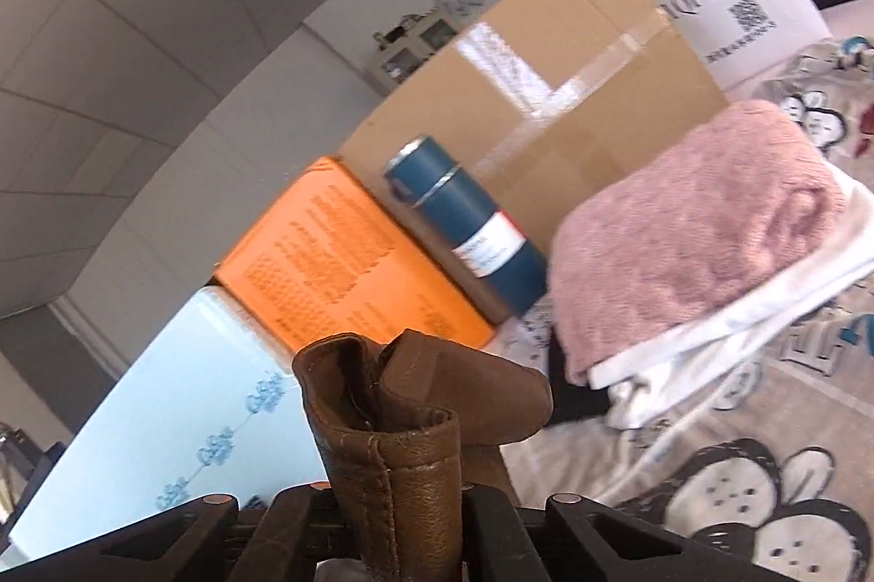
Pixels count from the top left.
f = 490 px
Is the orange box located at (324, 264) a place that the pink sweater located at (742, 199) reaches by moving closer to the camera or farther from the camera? farther
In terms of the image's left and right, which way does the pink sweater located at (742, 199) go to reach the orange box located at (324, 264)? left
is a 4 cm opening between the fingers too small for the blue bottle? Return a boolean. True
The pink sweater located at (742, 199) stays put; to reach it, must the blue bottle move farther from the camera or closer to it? closer
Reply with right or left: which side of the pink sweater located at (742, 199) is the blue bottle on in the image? left
